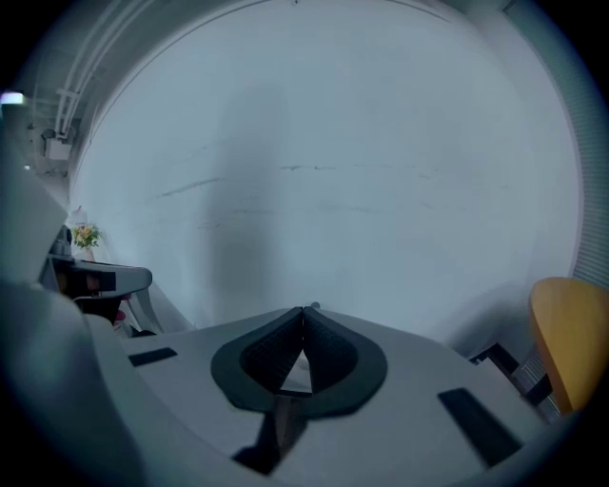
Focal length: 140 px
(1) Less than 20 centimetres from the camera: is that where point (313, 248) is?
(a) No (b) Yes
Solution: (a)
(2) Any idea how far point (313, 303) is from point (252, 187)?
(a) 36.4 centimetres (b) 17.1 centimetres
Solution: (a)
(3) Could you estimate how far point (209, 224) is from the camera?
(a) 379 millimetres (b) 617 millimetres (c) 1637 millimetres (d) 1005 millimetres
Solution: (a)
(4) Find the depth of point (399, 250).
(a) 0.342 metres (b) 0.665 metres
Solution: (a)
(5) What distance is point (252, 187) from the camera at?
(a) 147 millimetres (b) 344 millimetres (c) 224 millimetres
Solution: (b)
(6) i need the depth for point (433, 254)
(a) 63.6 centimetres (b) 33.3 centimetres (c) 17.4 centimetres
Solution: (b)
